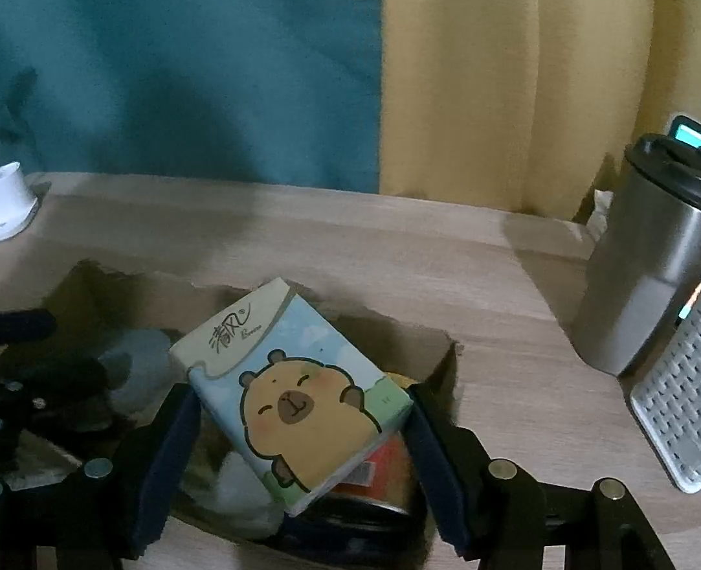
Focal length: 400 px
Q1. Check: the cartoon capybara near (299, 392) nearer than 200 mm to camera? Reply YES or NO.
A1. YES.

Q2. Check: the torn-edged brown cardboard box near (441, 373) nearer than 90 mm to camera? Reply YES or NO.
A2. NO.

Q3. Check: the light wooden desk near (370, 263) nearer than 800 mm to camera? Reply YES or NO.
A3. YES.

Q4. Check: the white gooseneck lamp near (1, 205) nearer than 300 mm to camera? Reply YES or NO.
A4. NO.

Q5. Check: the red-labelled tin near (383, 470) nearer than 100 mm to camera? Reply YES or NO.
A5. NO.

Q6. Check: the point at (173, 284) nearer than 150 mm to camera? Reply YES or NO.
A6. NO.

